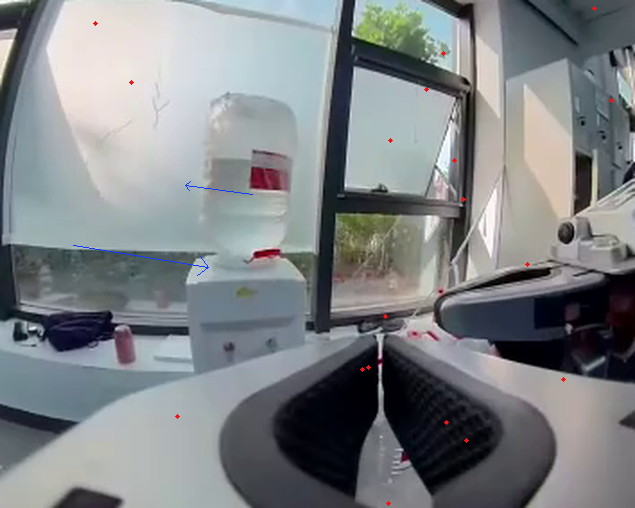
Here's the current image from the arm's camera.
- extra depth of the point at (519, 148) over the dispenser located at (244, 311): 0.42 m
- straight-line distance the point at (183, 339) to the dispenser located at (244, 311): 0.73 m
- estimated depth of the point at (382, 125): 1.37 m
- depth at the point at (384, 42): 1.29 m
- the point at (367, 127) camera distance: 1.35 m
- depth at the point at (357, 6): 1.19 m
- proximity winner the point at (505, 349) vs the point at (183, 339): The point at (505, 349)
